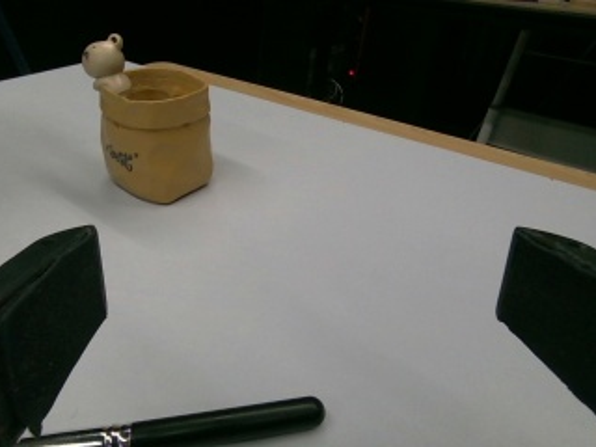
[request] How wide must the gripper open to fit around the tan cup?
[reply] 7.6 centimetres
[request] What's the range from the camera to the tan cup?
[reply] 25.5 centimetres
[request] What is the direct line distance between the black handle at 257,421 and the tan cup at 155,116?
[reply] 18.7 centimetres
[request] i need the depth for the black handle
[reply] 15.2 centimetres
